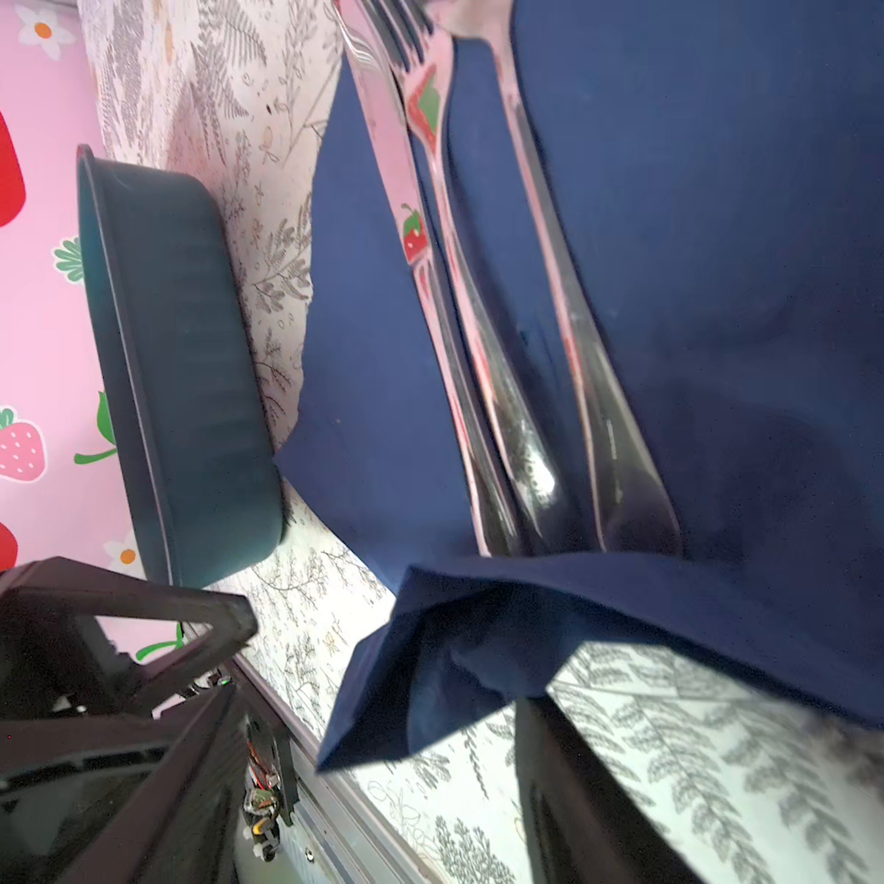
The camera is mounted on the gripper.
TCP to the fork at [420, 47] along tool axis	10 centimeters.
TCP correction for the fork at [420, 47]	1 centimeter right; 11 centimeters up.
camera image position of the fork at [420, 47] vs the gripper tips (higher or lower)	Higher.
